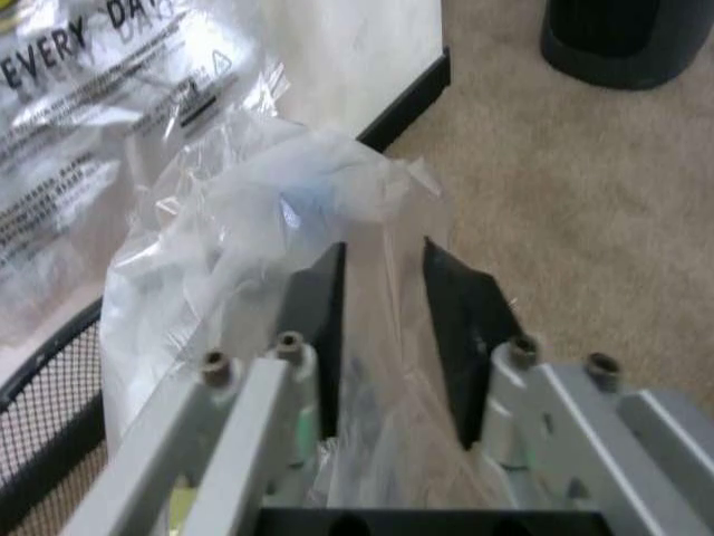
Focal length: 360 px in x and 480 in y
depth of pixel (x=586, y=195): 47.6 centimetres
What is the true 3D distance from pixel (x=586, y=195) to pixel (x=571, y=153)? 6.6 centimetres
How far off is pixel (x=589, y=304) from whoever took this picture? 40.7 centimetres
